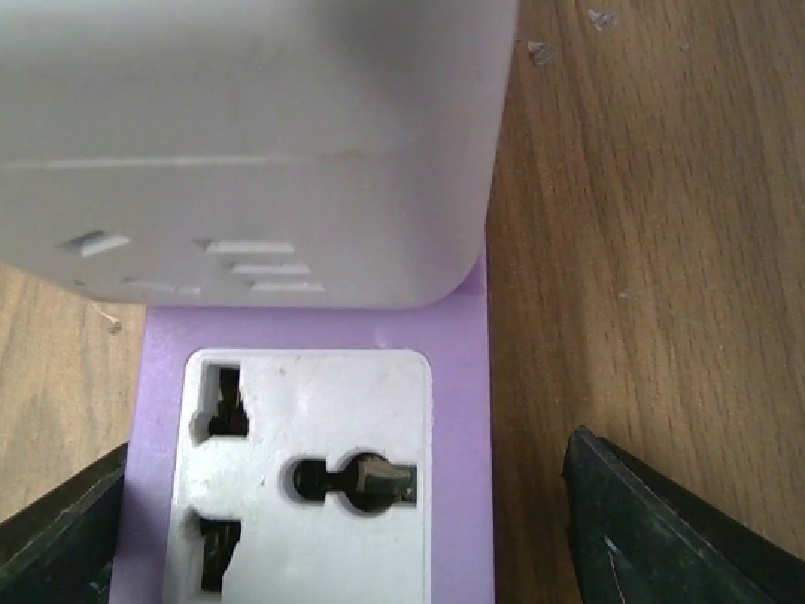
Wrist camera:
**In 3D, how far are the fingertips from the white socket block @ <328, 565>? No need to be exact. Say it as you would aloud.**
Twenty-six millimetres

